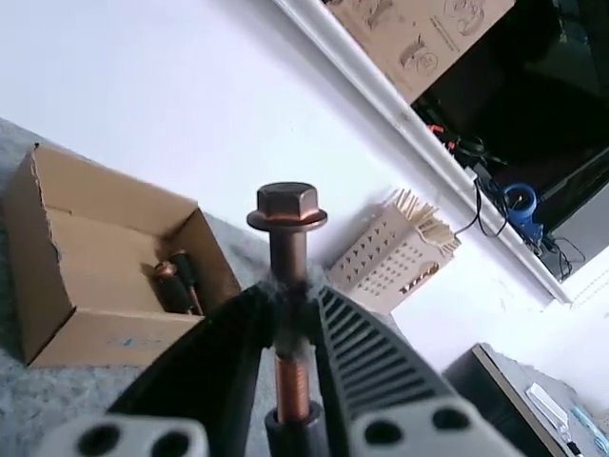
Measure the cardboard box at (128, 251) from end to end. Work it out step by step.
True size ~ 16.4 cm
Endpoints: (12, 266), (215, 240)
Size in pixels = sqrt((215 - 12)**2 + (266 - 240)**2) = 205 px
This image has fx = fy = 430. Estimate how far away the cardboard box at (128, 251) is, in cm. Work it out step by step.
Distance = focal length * true size / size in pixels = 430 * 16.4 / 205 = 34.4 cm
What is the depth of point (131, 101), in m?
0.425
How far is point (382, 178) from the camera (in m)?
0.636
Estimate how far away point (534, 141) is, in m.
1.184
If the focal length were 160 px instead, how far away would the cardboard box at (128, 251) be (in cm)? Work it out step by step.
Distance = focal length * true size / size in pixels = 160 * 16.4 / 205 = 12.8 cm
